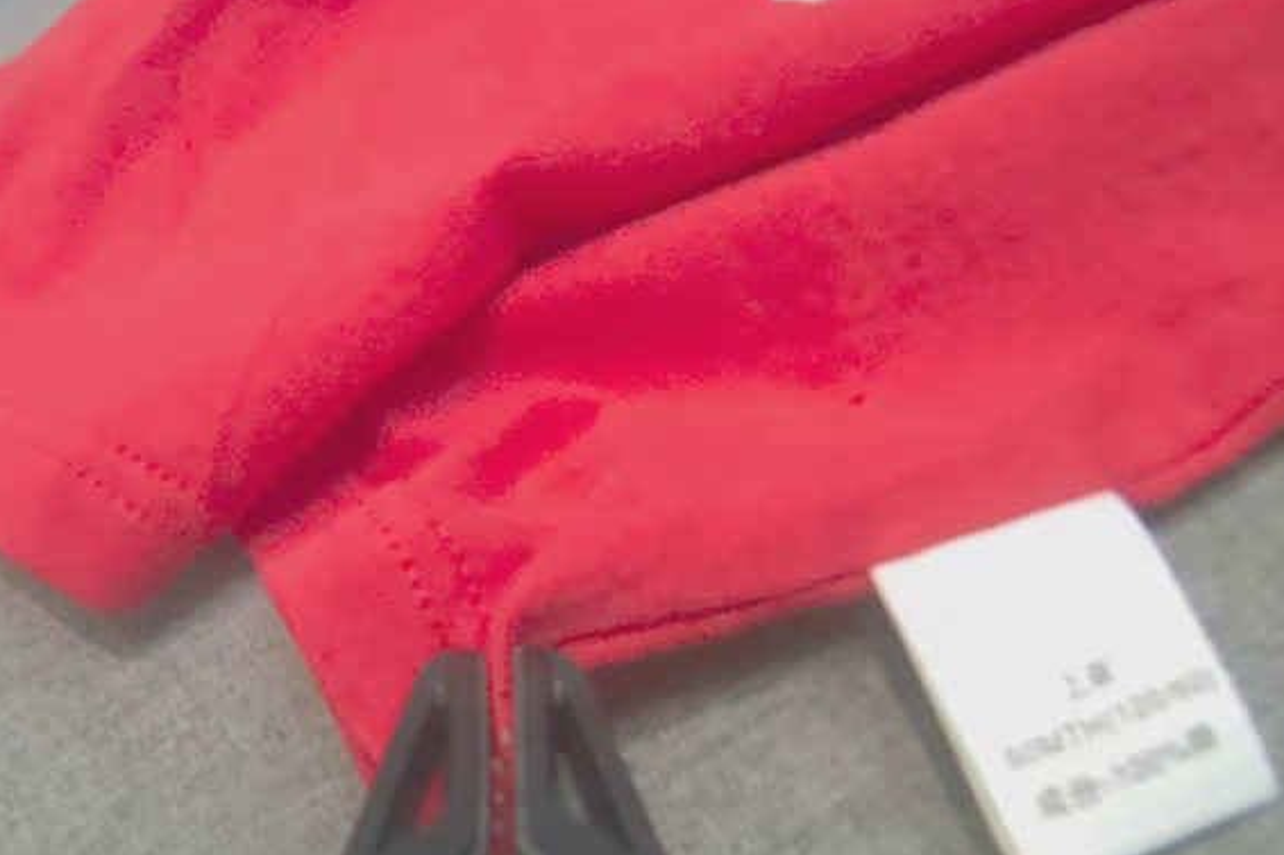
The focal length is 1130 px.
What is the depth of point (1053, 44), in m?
0.136
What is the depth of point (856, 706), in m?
0.112
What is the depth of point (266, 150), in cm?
17.4
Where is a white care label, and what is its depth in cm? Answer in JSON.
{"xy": [1112, 754], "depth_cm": 9.9}
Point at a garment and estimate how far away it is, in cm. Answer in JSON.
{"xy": [779, 141], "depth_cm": 13.3}
